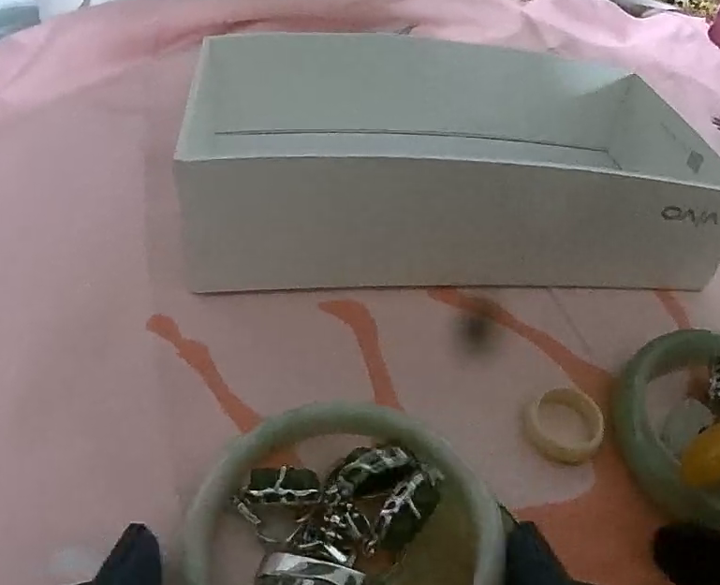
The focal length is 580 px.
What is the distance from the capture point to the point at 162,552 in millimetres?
112

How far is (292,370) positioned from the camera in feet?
0.50

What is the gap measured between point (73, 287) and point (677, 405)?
0.621ft

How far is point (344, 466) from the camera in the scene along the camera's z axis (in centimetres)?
12.2

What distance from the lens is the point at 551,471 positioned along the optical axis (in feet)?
0.45

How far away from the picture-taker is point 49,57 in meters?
0.25

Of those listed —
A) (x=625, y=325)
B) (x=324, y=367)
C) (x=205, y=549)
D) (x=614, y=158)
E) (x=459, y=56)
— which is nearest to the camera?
(x=205, y=549)

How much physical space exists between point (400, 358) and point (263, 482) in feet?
0.18

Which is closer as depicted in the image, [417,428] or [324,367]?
[417,428]

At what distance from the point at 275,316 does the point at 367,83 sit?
103 mm

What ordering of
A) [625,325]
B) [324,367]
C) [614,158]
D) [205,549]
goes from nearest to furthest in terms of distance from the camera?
1. [205,549]
2. [324,367]
3. [625,325]
4. [614,158]

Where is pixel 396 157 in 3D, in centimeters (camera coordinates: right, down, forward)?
(0.9, -3.4, 14.1)

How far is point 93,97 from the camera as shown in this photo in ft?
0.81

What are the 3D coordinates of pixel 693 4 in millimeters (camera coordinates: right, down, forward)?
(250, -229, 345)

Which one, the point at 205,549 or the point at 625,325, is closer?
the point at 205,549

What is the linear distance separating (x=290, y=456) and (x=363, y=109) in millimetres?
144

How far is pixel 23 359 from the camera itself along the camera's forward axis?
14.4 cm

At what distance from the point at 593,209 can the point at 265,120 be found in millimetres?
122

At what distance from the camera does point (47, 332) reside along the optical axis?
15.1cm

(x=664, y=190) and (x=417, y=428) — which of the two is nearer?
(x=417, y=428)

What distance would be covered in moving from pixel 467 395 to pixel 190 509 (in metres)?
0.08

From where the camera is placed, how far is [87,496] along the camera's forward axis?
11.9 cm

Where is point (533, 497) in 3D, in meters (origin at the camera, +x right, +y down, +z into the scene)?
(0.043, 0.049, 0.130)
